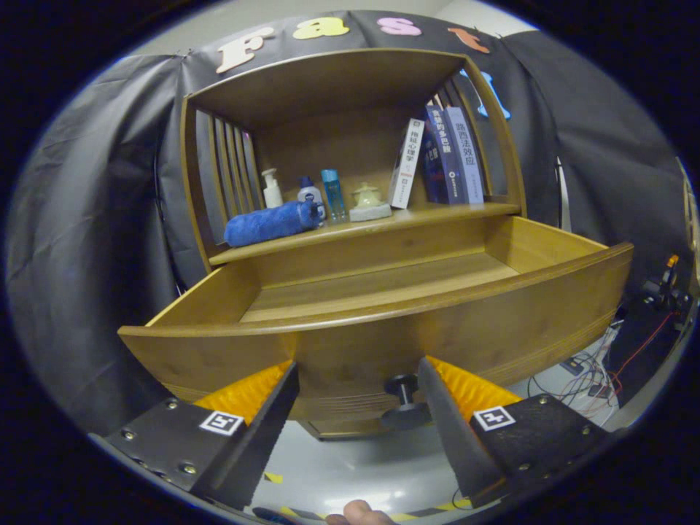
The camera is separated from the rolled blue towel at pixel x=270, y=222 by 15 inches.
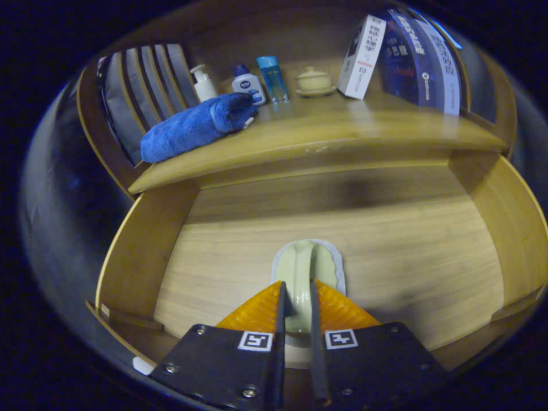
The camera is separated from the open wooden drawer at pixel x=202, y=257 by 10 inches.
